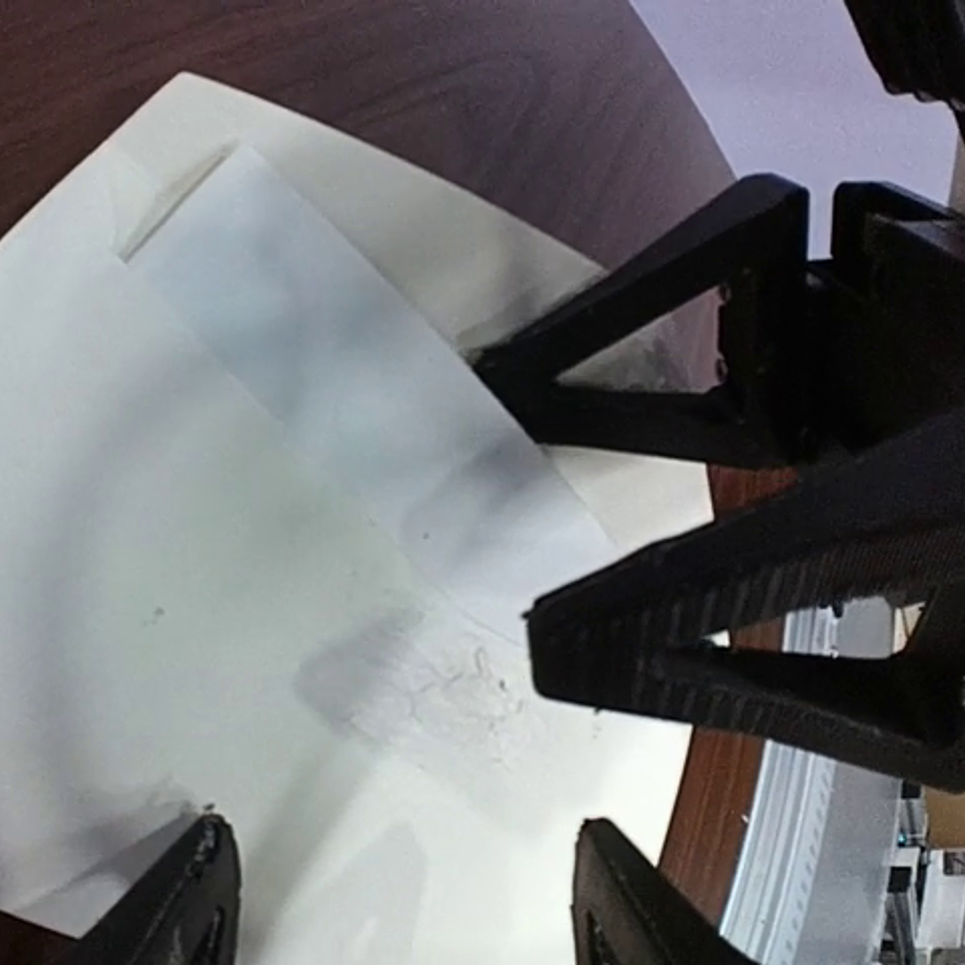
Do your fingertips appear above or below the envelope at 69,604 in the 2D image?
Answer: Below.
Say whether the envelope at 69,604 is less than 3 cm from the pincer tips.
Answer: No.
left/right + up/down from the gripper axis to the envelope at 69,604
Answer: 4.8 cm left, then 3.7 cm up.
